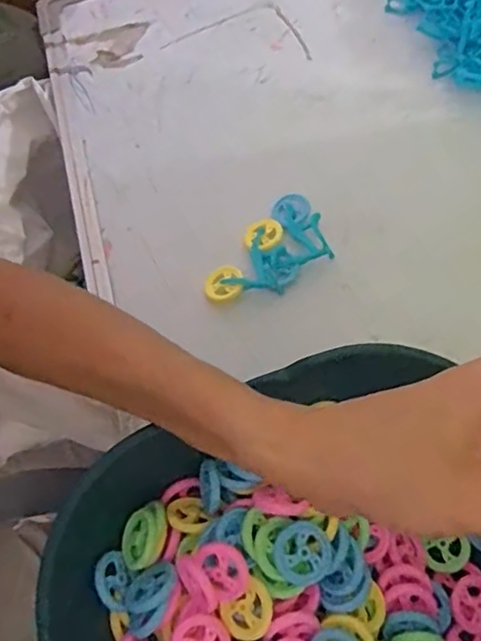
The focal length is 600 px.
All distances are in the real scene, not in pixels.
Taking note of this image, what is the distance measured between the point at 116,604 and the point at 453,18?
512 mm

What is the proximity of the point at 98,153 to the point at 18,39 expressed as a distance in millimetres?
699

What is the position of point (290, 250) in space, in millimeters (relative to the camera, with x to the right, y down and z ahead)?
(37, -52, 441)

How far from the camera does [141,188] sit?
1.555 ft

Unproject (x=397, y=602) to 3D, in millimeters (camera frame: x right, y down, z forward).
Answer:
(83, 149, 332)

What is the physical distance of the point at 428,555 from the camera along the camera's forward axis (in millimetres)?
359

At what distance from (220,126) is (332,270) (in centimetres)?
16.1

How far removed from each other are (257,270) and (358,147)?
0.14 meters

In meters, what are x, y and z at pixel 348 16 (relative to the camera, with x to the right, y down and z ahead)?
(0.101, -0.287, 0.552)

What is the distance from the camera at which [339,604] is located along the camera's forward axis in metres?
0.32

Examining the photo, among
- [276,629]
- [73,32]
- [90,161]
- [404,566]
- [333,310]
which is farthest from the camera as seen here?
[73,32]

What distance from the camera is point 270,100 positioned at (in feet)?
1.67

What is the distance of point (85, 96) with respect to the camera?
51.2cm

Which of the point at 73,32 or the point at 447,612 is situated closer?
the point at 447,612

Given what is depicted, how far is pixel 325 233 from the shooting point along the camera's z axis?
446 millimetres

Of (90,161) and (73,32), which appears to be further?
(73,32)

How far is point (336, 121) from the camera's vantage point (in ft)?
1.65

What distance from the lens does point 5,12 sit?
1083 mm

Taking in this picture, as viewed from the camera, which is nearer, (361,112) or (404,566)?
(404,566)

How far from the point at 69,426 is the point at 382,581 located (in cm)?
25.9

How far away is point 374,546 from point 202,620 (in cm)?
10.0

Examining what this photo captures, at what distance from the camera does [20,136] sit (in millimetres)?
547

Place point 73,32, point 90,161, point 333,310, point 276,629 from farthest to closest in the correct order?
point 73,32
point 90,161
point 333,310
point 276,629
